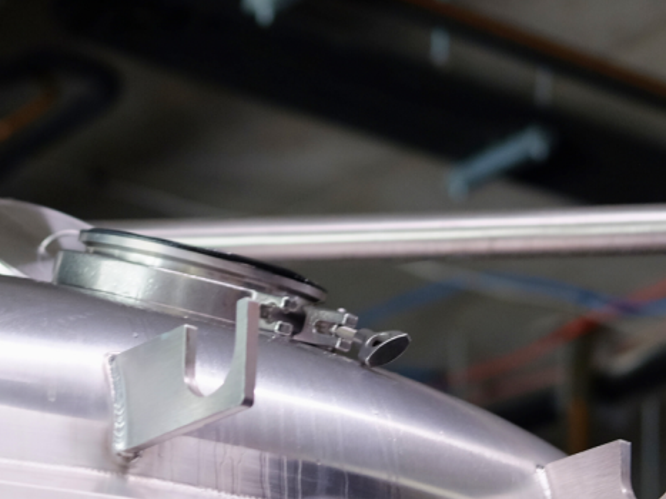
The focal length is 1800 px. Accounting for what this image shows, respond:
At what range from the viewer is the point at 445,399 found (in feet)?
3.81

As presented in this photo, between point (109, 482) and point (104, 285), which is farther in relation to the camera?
point (104, 285)

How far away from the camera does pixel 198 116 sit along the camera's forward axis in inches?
174

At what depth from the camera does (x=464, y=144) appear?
4134 mm

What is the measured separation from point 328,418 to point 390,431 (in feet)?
0.15

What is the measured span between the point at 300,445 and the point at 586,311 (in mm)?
4335

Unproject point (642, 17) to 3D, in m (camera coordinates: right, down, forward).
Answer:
(0.67, -0.50, 3.83)

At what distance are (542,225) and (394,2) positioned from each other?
228 cm

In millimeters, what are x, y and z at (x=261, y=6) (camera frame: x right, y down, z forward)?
(-140, -476, 3502)

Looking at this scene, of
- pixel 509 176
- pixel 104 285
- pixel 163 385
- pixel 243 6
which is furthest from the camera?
pixel 509 176

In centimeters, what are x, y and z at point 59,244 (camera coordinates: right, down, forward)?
(-19, 0, 126)

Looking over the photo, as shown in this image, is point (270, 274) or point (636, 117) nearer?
point (270, 274)

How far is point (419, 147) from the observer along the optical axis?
13.6 ft

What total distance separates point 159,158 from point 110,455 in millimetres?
3742

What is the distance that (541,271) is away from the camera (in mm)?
5032

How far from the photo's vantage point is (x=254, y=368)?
0.85 meters

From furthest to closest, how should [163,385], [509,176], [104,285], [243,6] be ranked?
[509,176] → [243,6] → [104,285] → [163,385]

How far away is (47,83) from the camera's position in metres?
4.12

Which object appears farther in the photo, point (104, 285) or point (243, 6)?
point (243, 6)

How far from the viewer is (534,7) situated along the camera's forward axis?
152 inches

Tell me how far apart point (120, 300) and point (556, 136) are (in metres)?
3.07

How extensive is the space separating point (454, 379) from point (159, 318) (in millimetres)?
4977

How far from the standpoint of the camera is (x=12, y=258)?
128 centimetres
